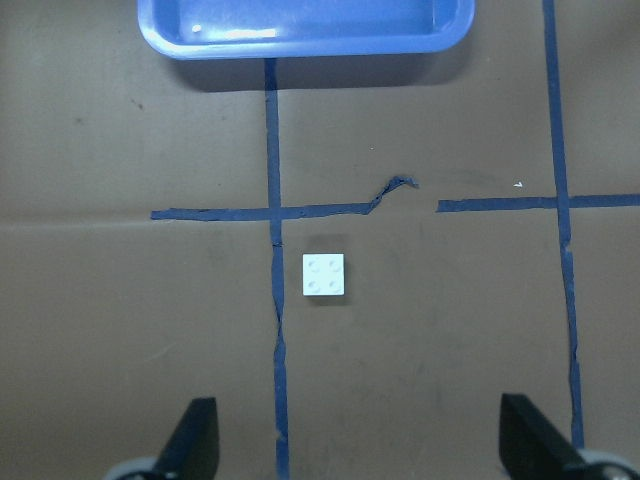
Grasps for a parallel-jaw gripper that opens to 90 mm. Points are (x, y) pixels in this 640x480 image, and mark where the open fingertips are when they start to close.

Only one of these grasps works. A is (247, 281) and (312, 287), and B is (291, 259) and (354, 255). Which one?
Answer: B

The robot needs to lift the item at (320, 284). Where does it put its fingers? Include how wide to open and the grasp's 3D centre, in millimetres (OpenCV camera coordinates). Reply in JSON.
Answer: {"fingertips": [[291, 274], [356, 274]], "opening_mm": 53, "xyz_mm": [-2, 31, 372]}

